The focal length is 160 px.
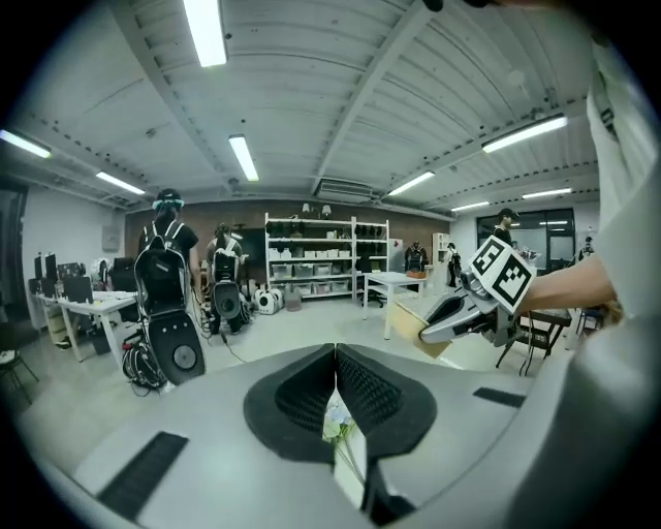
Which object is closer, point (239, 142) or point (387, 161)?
point (239, 142)

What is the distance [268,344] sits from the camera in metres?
1.82

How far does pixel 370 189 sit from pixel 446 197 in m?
2.59

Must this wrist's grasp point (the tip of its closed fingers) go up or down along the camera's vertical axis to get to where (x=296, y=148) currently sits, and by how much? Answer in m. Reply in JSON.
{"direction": "up", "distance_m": 2.052}

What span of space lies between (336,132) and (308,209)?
1876 millimetres

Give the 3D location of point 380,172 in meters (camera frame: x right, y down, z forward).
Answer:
(1.044, -2.065, 3.081)

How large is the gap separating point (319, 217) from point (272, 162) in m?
1.62

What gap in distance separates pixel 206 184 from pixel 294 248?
2.85 metres

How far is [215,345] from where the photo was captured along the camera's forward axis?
62.84 inches

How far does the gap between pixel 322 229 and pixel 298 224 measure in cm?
66.1

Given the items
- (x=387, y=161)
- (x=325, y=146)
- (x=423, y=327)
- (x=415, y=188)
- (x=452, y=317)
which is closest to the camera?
(x=452, y=317)

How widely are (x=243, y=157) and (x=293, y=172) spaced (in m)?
1.44

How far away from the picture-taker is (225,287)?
5.767 feet

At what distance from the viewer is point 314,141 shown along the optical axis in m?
2.11

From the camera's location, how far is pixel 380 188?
374.8cm

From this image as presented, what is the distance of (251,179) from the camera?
245.7 cm

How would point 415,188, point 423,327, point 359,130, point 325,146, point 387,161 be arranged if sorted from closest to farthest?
point 423,327, point 359,130, point 325,146, point 387,161, point 415,188

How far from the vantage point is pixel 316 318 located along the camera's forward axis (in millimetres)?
2721

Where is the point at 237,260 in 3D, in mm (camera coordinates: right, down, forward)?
(-1242, -56, 1831)

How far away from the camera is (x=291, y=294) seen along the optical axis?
3.19m

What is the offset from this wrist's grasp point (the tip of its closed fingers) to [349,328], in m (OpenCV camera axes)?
(0.253, 0.959, 2.294)

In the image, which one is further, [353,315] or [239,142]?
[353,315]

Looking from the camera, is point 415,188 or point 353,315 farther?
point 415,188

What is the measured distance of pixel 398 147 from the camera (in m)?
2.17

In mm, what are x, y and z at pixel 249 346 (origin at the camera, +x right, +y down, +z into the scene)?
(-1066, 1037, 1718)

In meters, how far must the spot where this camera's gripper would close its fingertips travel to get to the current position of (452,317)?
0.22

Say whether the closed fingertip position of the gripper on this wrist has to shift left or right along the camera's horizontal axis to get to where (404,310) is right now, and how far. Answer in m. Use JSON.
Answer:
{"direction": "right", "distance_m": 0.140}
